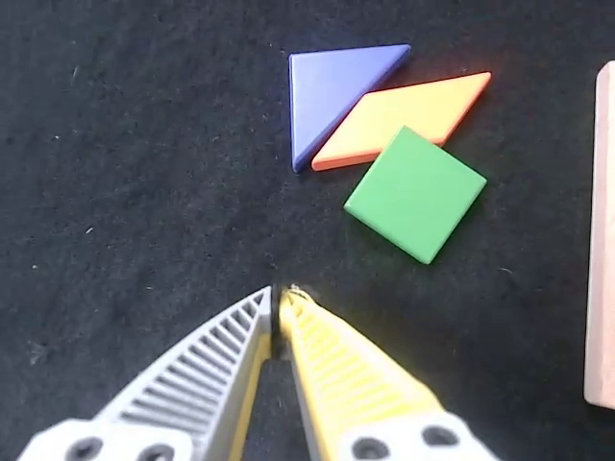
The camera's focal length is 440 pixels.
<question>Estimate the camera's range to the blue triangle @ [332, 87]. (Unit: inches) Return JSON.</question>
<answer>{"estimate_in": 6.4}</answer>
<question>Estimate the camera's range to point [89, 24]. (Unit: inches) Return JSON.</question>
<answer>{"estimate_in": 7.5}</answer>
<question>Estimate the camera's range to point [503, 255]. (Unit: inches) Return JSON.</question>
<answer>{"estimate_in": 6.0}</answer>
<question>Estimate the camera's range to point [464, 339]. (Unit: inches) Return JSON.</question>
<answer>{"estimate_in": 5.8}</answer>
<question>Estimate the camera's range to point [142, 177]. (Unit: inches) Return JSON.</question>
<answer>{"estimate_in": 6.8}</answer>
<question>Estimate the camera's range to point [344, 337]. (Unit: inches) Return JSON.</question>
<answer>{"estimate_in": 4.2}</answer>
